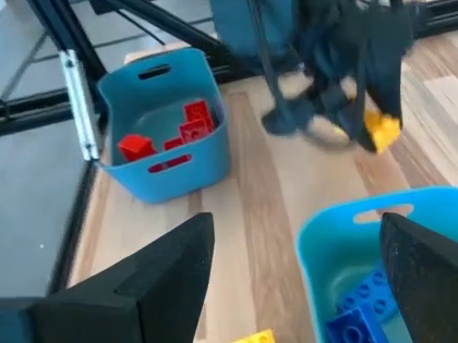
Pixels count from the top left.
Operator: Would at least one of these be false in the camera view: 'the red block at pixel [135, 145] is right of the gripper', 'the gripper is left of the red block at pixel [135, 145]'?
(a) yes (b) no
Robot: a
Operator: If the photo were rotated 90 degrees clockwise, would the red block at pixel [135, 145] appear below or above the blue block at pixel [371, 293]?
(a) below (b) above
Robot: b
